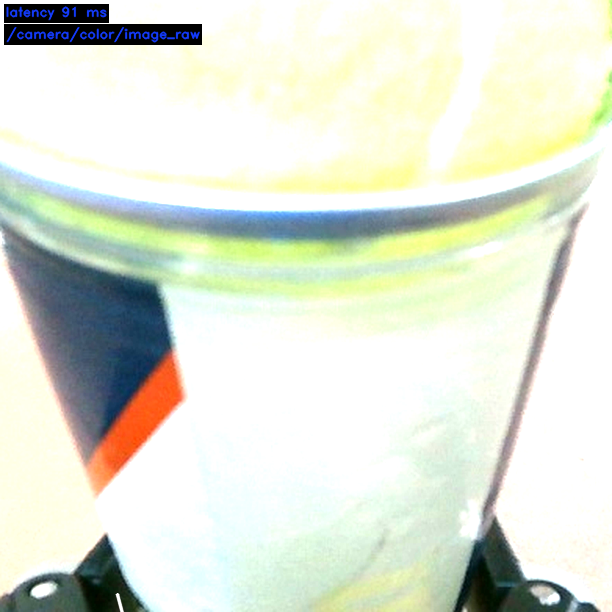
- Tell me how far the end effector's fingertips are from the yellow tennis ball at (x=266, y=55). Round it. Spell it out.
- fourteen centimetres
